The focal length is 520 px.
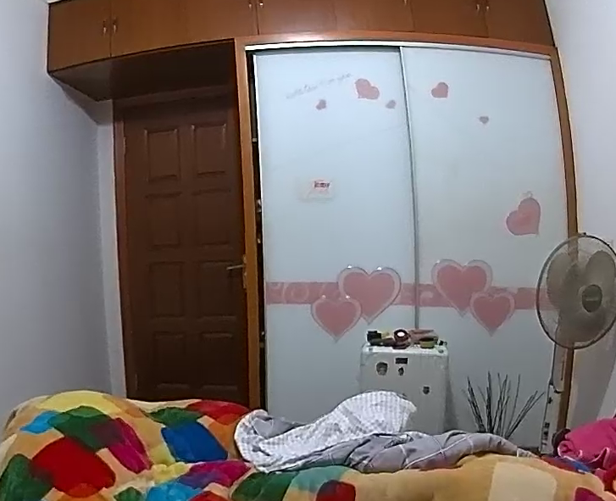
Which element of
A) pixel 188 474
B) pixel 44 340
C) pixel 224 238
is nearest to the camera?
pixel 188 474

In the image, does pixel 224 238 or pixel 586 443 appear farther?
pixel 224 238

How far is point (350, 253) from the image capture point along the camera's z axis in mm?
2444

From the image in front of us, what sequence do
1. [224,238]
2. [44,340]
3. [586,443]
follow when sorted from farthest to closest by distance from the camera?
[224,238], [44,340], [586,443]

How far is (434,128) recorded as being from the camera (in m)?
2.417

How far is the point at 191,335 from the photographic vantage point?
3104 mm

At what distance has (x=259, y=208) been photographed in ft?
8.117

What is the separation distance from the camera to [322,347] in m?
2.439

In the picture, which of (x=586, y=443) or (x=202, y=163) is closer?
(x=586, y=443)

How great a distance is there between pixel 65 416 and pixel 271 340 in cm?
142.8

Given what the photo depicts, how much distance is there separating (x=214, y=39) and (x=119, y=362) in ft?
6.736

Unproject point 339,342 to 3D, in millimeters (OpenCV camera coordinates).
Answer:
(149, 426, 2433)

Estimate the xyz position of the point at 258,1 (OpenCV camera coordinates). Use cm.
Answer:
(-18.6, -128.0, 245.3)

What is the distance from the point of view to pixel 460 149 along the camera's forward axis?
94.73 inches

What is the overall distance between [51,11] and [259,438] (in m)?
2.603

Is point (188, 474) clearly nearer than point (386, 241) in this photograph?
Yes

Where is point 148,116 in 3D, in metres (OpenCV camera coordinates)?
(-0.961, -0.883, 3.165)

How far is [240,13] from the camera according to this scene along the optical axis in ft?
8.069

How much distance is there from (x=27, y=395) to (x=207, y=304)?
1237 millimetres

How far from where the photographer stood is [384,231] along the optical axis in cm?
243.2

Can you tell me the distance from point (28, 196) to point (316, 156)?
139.4 cm

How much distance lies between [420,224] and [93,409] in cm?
171.5

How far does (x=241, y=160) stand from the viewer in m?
2.459
